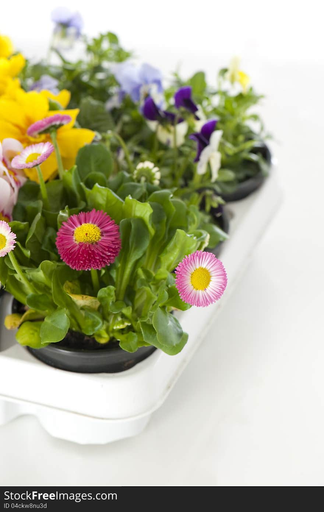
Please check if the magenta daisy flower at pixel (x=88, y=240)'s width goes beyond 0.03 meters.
Yep.
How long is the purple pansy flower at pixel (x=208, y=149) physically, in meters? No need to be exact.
0.05 meters.
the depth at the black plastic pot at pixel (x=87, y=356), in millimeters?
696 millimeters.
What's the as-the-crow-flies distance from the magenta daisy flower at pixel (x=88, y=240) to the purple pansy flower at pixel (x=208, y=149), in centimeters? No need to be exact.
20 centimeters.
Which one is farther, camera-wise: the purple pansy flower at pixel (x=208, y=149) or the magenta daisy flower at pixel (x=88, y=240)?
The purple pansy flower.
